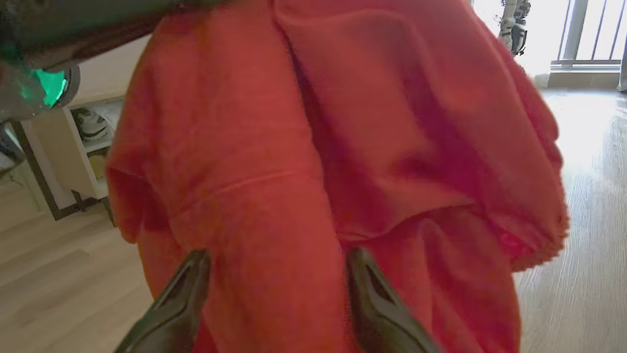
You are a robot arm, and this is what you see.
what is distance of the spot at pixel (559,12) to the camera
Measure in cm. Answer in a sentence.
Looking through the camera, the spot at pixel (559,12) is about 328.0 cm away.
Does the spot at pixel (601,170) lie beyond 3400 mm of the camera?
nope
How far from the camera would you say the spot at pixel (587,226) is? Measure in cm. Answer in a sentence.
Along the camera's viewing axis, the spot at pixel (587,226) is 111.1 cm out.
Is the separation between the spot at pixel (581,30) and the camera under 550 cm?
yep
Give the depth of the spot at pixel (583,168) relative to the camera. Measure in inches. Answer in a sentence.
The spot at pixel (583,168) appears at a camera distance of 59.9 in.
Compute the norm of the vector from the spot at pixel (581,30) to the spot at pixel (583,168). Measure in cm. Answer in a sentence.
Taking depth into account, the spot at pixel (581,30) and the spot at pixel (583,168) are 238.9 cm apart.
